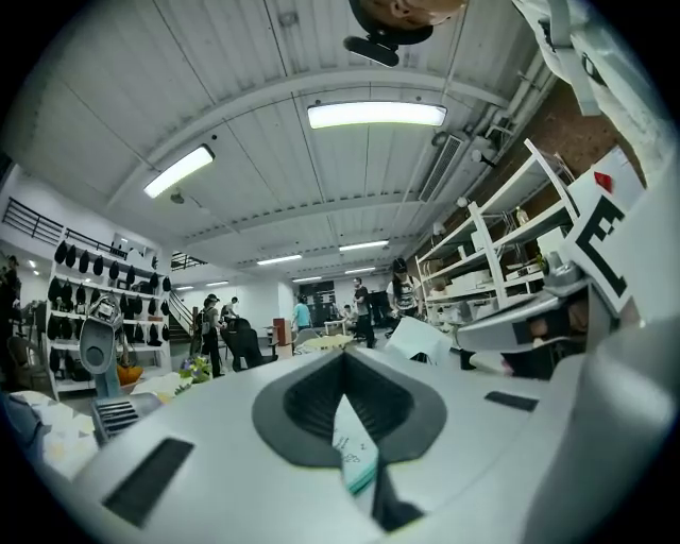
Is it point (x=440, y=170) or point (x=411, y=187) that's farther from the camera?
Point (x=411, y=187)
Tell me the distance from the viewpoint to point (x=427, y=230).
399 cm
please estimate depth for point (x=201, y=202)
202 cm
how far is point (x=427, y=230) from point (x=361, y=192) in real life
249 cm
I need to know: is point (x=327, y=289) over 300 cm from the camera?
Yep
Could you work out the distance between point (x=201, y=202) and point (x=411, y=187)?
356 cm
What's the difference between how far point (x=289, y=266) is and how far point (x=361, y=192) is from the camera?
214 cm
